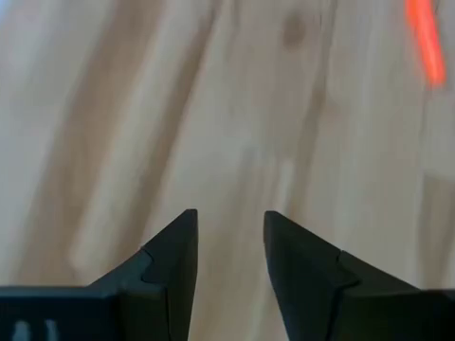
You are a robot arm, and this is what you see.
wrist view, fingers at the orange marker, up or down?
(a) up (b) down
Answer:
a
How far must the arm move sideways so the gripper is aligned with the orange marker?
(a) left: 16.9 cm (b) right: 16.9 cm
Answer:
b
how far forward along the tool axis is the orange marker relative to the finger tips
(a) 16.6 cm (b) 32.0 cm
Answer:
a
